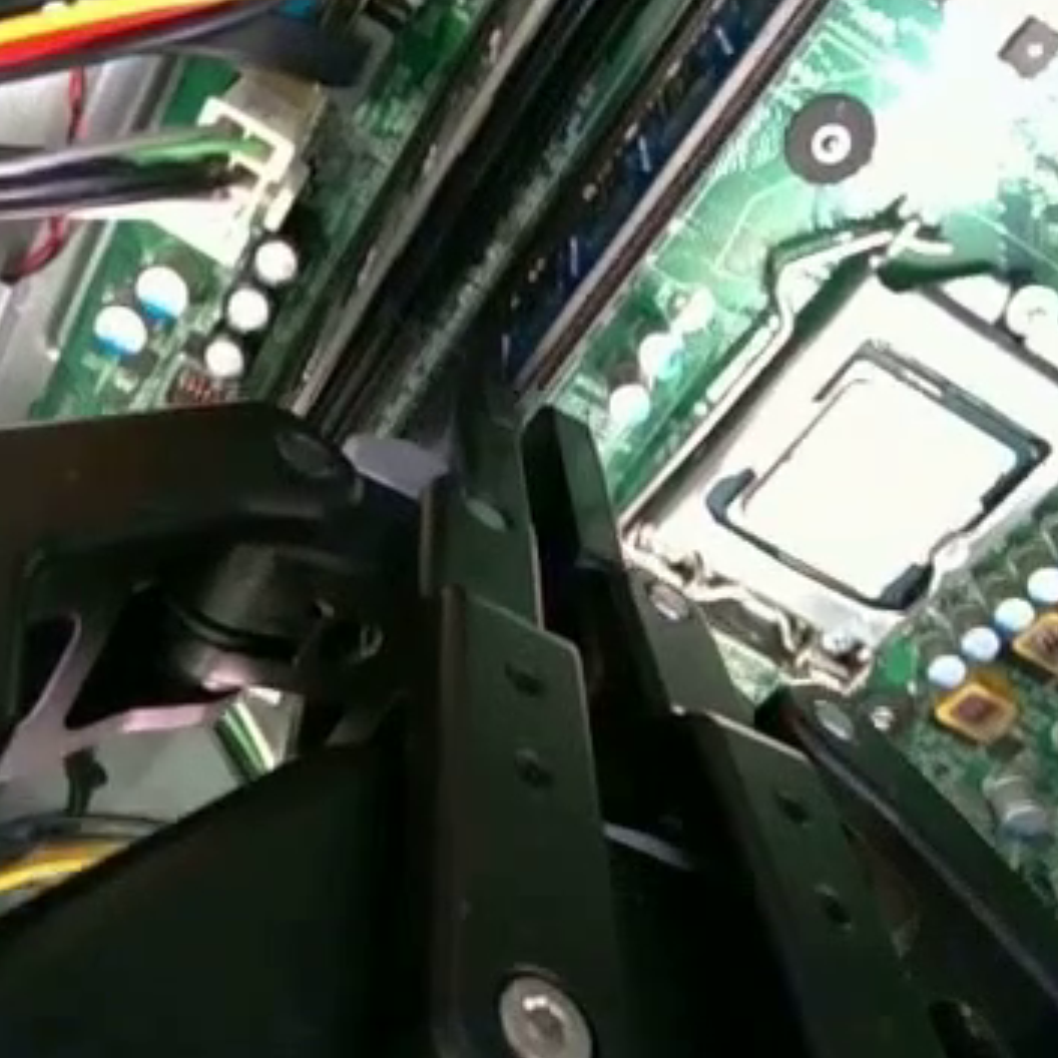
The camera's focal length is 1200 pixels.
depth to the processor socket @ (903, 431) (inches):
7
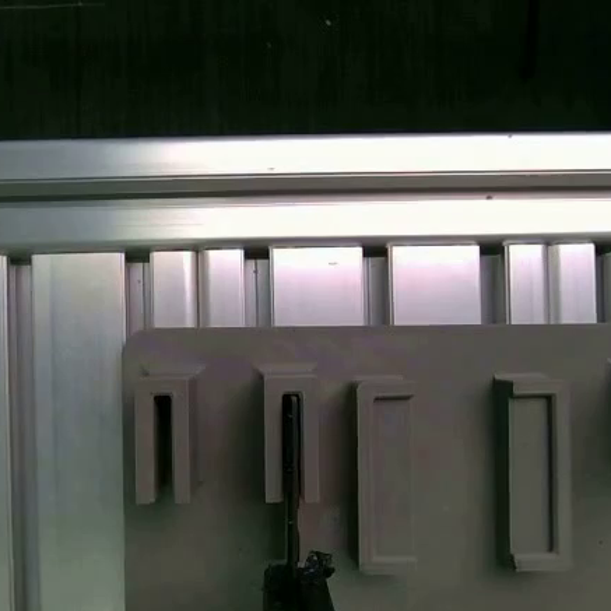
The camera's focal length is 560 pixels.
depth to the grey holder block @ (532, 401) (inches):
7
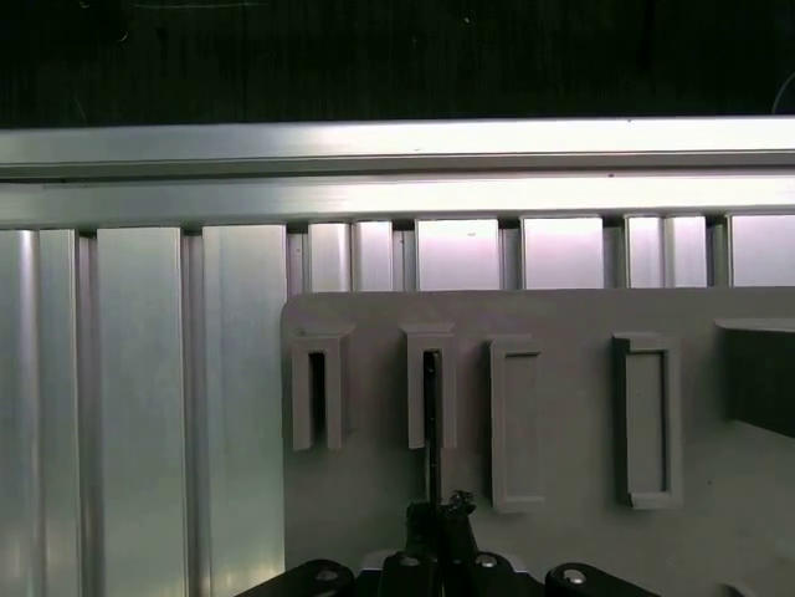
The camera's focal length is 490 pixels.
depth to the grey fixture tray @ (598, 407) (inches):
7
